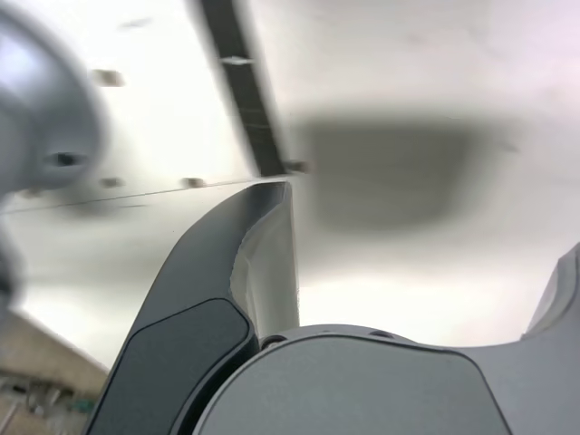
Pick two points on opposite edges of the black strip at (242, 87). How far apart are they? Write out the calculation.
Actual size ≈ 1.4 cm
Edge pixels: (230, 91), (258, 82)
Apparent size = √((258 − 230)² + (91 − 82)²) = 29 px
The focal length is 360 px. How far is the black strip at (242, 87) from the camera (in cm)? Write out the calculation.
Distance = focal length × actual size / apparent size = 360 × 1.4 / 29 = 17.4 cm
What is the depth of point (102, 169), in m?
0.207
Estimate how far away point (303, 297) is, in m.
0.300
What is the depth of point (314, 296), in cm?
29.7
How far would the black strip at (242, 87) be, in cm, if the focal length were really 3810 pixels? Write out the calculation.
Distance = focal length × actual size / apparent size = 3810 × 1.4 / 29 = 183.9 cm
